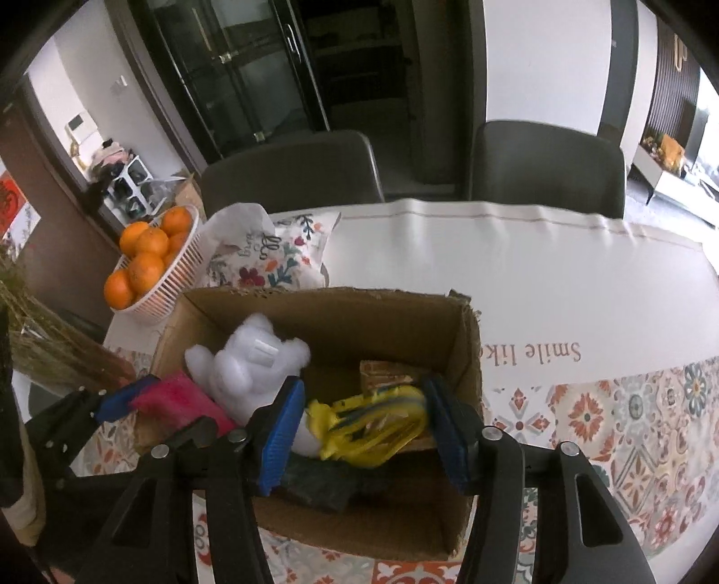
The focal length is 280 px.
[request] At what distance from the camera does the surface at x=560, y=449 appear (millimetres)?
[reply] The surface at x=560, y=449 sits about 60 mm away.
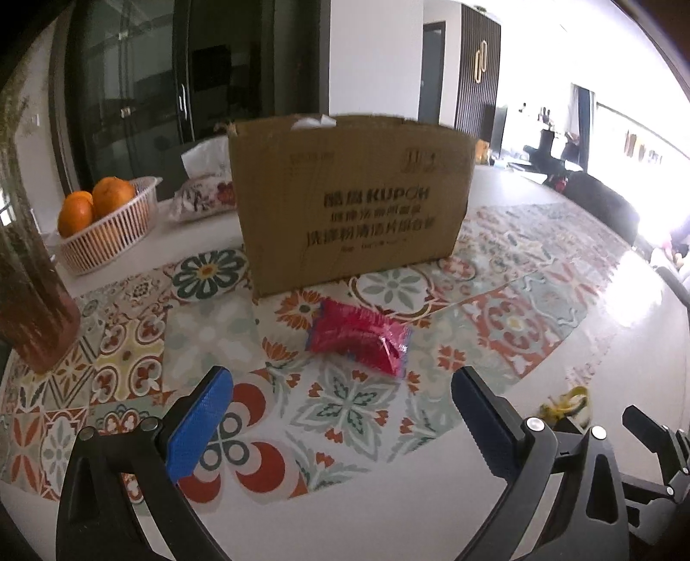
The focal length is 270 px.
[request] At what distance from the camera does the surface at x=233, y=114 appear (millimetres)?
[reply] The surface at x=233, y=114 sits about 2383 mm away.
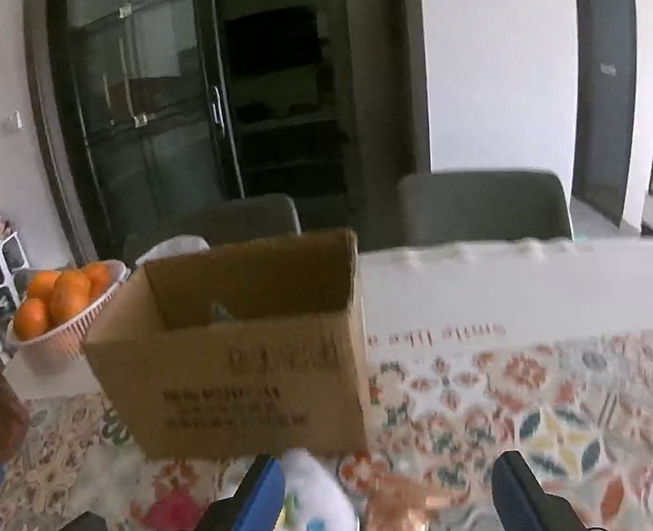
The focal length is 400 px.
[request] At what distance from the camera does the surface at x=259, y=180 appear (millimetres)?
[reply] The surface at x=259, y=180 sits about 1726 mm away.
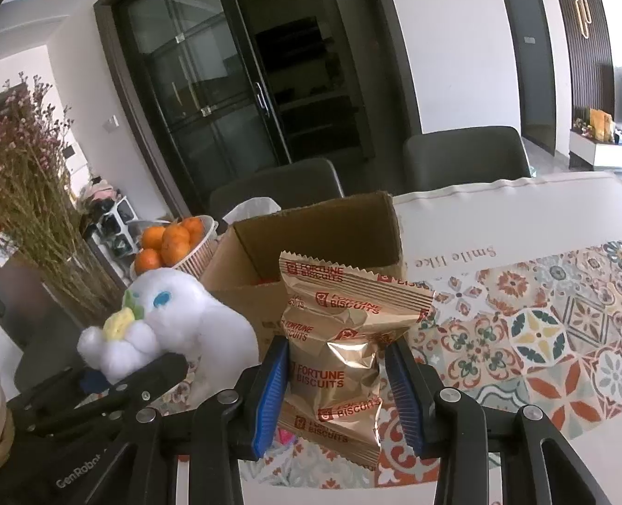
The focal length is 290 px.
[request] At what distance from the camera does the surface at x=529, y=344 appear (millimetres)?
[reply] The surface at x=529, y=344 sits about 269 mm away.
